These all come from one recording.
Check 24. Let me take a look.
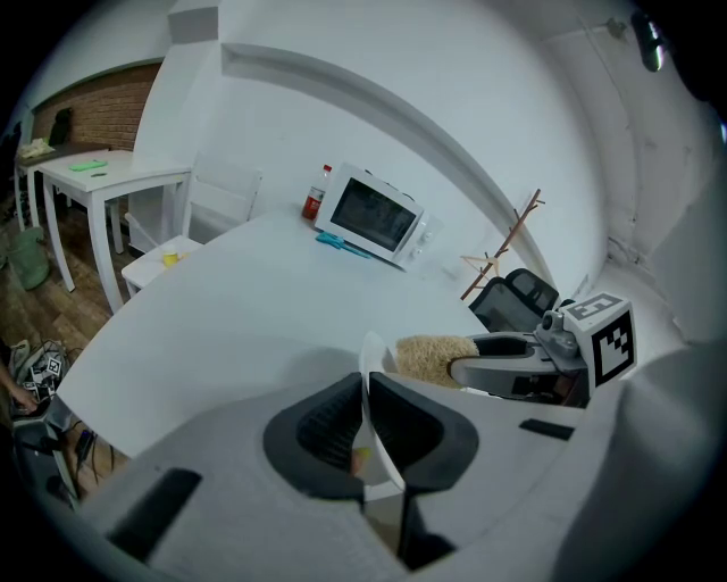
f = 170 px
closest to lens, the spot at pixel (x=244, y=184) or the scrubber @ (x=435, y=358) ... the scrubber @ (x=435, y=358)
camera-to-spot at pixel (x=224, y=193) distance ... 58 cm
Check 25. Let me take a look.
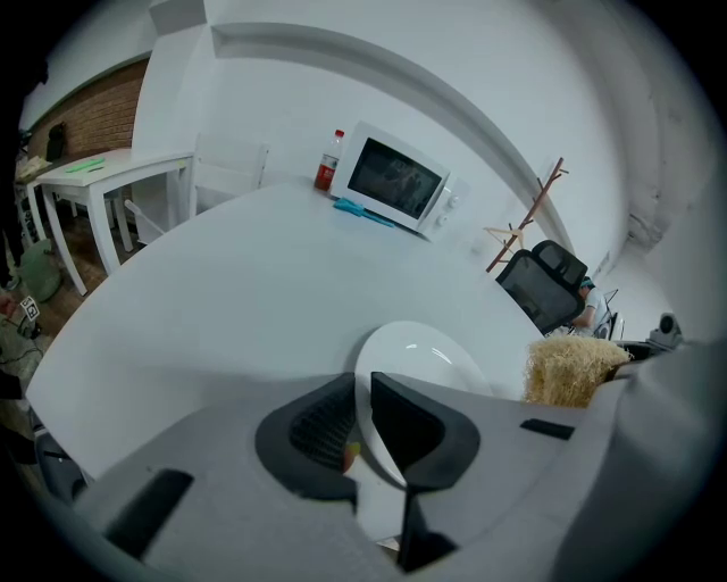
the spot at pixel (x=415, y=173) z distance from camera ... 47 cm
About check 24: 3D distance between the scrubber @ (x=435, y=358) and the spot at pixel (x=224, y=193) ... 95 cm
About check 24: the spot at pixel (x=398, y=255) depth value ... 65 cm
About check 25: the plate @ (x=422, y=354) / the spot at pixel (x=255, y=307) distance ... 15 cm
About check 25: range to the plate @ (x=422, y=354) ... 15 cm
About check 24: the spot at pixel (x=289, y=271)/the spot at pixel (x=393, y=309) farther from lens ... the spot at pixel (x=393, y=309)
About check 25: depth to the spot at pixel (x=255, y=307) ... 12 cm
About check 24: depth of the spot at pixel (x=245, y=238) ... 33 cm
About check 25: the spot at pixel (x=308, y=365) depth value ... 11 cm
